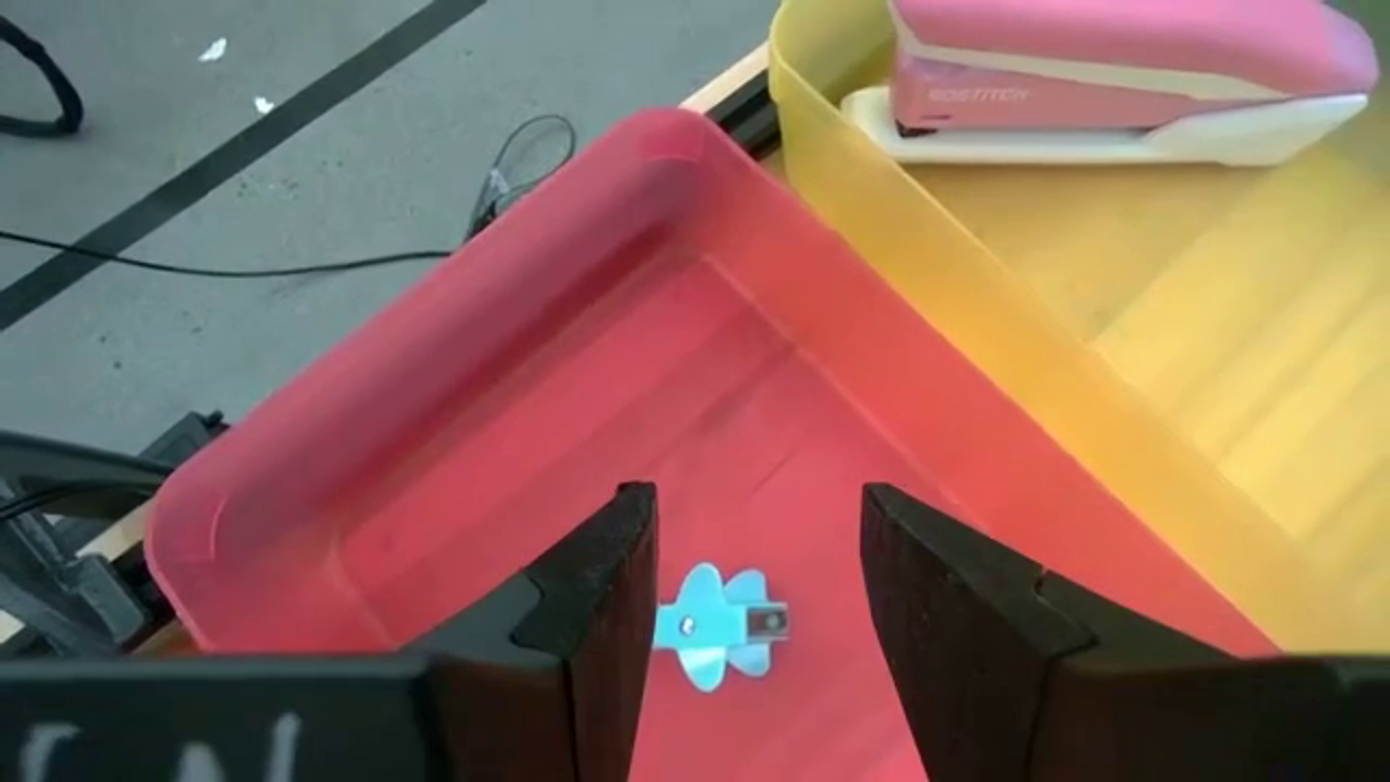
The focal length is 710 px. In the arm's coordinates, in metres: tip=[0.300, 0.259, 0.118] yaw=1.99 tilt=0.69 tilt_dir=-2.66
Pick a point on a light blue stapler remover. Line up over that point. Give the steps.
Light blue stapler remover: pixel (717, 631)
Going straight down, the gripper lands at: (754, 585)
Gap right in the picture ≈ -0.011 m
Gap up in the picture ≈ -0.013 m
Picture right, in the arm's axes = (cos(yaw), sin(yaw)) = (cos(1.99), sin(1.99)) = (-0.407, 0.913)
Picture up, in the arm's axes = (-sin(yaw), cos(yaw)) = (-0.913, -0.407)
Move = gap right × picture right + gap up × picture up = -0.011 × (-0.407, 0.913) + (-0.013) × (-0.913, -0.407) = (0.016, -0.005) m
Goal = tip + move = (0.300, 0.259) + (0.016, -0.005) = (0.316, 0.254) m
Length of the move = √(0.016² + (-0.005)²) = 0.017 m
Lined up before the move (within 0.02 m)? 0.017 < 0.02, so yes
